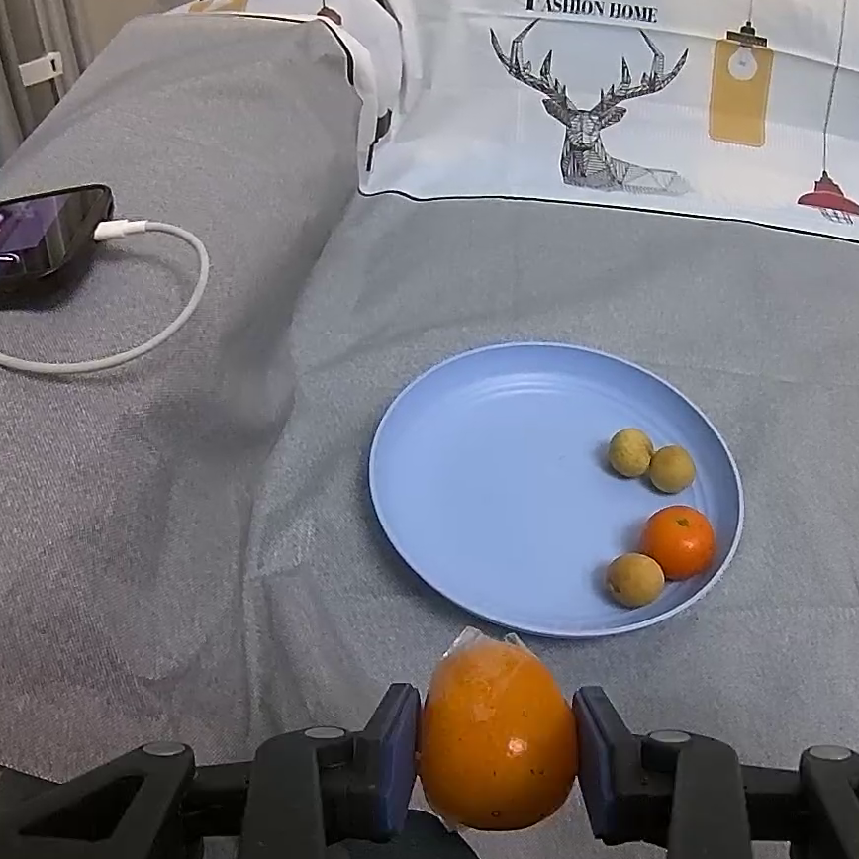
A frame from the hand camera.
### Which way should the camera pan to push the yellow-brown round fruit at pixel (633, 575) further from the centre of the view, right or left?
left

### Should a planner that only sees the right half of the picture be able to grasp the yellow-brown round fruit at pixel (633, 575)?
yes

### Is `depth(the yellow-brown round fruit at pixel (633, 575)) - depth(the orange at pixel (497, 736))` positive or negative?
positive

### With y pointing up, when moving the mouse from the yellow-brown round fruit at pixel (633, 575) to the orange at pixel (497, 736), is the vertical offset positive or negative?
negative

